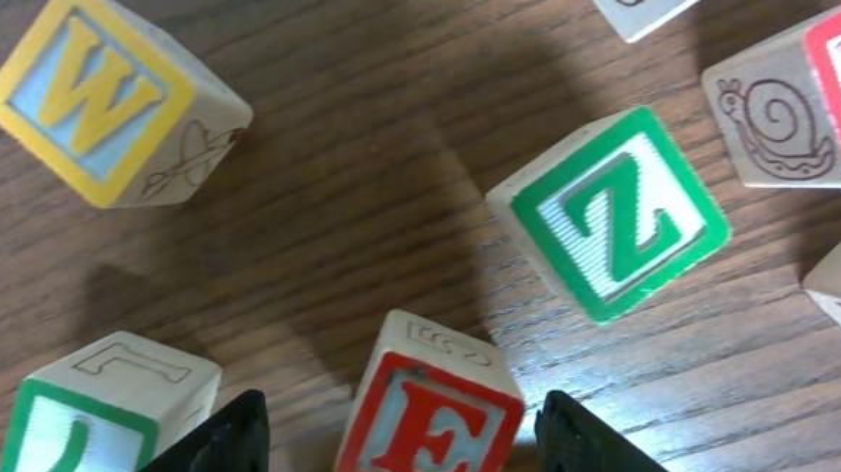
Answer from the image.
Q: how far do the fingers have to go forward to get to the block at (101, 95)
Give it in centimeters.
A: Still 1.7 cm.
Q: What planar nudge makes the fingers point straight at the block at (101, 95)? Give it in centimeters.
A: The offset is 5.2 cm left and 6.0 cm up.
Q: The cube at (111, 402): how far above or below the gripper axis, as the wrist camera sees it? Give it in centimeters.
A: Move 0.5 cm up.
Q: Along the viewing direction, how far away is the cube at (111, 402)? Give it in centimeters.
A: I'd say 9.2 cm.
